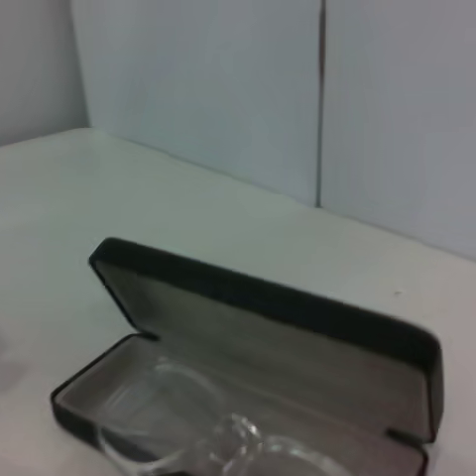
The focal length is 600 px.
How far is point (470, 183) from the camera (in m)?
0.394
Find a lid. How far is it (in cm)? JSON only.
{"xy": [359, 366], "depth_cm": 22.7}
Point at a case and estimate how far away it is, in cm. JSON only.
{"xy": [339, 377], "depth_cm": 24.4}
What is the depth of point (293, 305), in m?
0.234
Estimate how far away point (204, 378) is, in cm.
30.3
